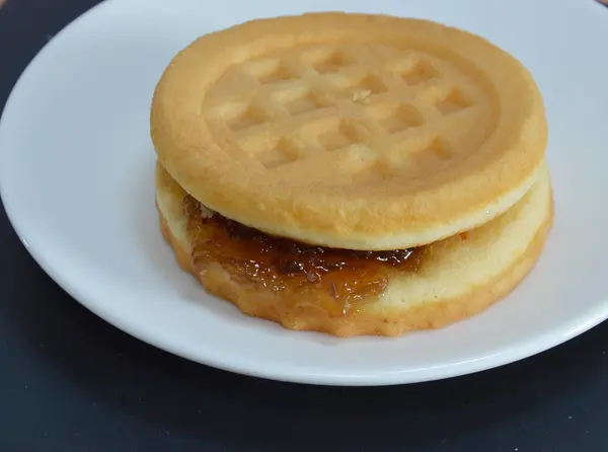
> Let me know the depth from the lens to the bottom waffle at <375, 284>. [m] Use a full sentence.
The bottom waffle at <375, 284> has a depth from the camera of 0.277 m.
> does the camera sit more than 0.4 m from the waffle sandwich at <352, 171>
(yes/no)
No.
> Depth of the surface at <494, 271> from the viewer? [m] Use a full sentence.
The surface at <494, 271> lies at roughly 0.287 m from the camera.
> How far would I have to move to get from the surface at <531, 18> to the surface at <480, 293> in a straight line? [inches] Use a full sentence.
The vector from the surface at <531, 18> to the surface at <480, 293> has a length of 5.6 in.
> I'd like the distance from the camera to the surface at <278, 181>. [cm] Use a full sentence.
The estimated depth of the surface at <278, 181> from the camera is 27.7 cm.
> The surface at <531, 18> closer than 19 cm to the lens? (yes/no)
No.
